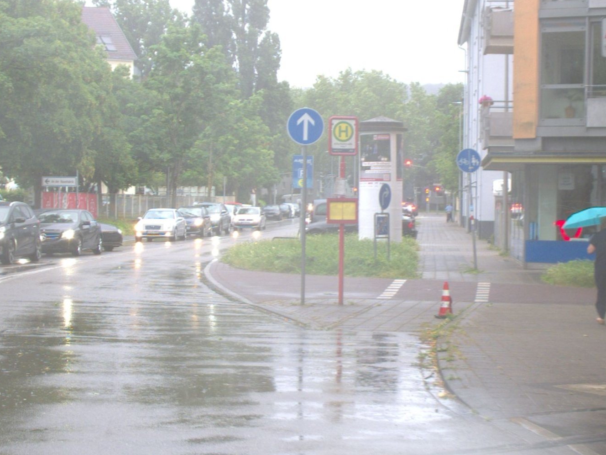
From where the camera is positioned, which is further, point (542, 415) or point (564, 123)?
point (564, 123)

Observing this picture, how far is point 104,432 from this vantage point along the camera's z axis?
35.2 ft

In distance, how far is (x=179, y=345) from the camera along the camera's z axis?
2490cm

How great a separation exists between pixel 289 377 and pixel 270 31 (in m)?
5.45

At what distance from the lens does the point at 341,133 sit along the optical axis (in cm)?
2507

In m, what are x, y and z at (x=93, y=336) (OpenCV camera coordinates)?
(-8.82, 4.56, 65.72)

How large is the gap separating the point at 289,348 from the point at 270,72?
14.4 ft

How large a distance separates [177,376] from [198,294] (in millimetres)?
1330

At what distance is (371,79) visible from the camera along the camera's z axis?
81.7 ft

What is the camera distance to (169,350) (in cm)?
2482

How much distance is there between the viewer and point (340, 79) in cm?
2493

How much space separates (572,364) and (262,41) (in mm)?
10428

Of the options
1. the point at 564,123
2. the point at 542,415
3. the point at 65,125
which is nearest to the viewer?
the point at 542,415

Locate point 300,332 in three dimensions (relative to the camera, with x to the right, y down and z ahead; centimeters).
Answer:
(-5, 166, 2494)

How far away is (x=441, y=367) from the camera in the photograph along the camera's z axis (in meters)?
15.8

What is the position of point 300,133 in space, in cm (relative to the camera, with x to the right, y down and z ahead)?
(-4, -148, 2477)

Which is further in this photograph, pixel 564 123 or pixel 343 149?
pixel 564 123

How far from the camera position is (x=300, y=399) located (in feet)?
81.9

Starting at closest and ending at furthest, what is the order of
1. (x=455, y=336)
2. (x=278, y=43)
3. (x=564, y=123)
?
(x=455, y=336), (x=278, y=43), (x=564, y=123)

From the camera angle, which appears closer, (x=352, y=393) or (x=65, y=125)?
(x=352, y=393)

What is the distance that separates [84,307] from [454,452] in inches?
2222

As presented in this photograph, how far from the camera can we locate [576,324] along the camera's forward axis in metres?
22.0

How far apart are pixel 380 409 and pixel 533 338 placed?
6095 mm
